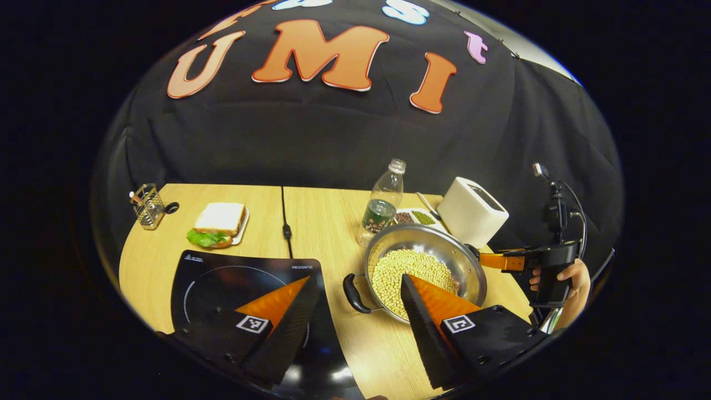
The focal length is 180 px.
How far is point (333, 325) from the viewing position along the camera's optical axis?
0.202m

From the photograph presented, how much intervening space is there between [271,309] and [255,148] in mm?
548

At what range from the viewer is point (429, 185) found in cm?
73.5

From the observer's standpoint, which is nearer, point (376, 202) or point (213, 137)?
point (376, 202)

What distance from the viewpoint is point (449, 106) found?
19.28 inches

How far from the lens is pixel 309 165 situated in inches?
22.57

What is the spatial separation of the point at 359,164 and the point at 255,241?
0.434 meters

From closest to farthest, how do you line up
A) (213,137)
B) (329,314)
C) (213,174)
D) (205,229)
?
(329,314) → (205,229) → (213,137) → (213,174)

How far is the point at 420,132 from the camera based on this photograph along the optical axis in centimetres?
55.3

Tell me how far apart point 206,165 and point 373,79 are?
0.644 m

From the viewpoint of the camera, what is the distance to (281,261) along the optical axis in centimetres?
28.0

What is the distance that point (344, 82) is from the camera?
39.5cm

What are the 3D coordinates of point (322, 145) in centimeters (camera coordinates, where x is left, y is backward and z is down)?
(10.5, -53.2, -20.1)

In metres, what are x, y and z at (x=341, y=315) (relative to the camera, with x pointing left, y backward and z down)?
(0.023, -0.239, 0.217)

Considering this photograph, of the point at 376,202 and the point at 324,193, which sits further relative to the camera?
the point at 324,193

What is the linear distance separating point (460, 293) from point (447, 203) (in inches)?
13.37

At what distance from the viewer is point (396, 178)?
0.308 metres

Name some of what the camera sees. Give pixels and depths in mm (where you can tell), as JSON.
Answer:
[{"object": "wire holder", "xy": [147, 205]}, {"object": "steel pot", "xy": [439, 241], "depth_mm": 362}, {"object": "cable", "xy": [285, 226]}, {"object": "black induction cooktop", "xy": [223, 275], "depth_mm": 214}, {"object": "sandwich plate", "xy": [220, 221], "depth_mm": 301}]
